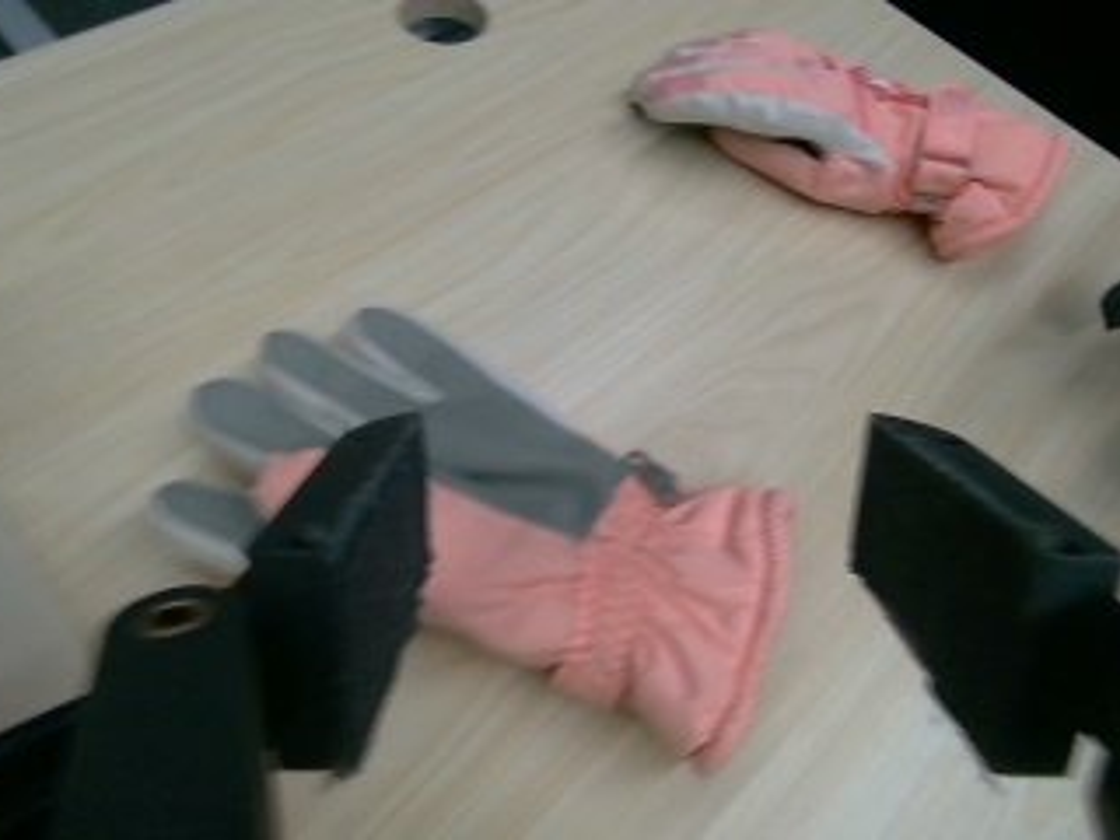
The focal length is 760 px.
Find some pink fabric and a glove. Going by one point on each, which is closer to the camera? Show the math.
Pink fabric: pixel (642, 607), depth ≈ 23.4 cm
Glove: pixel (873, 148), depth ≈ 35.8 cm
Comparison: 23.4 < 35.8
Closer: pink fabric
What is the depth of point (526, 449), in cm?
26.0
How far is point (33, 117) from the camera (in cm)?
34.5
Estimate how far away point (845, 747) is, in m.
0.26
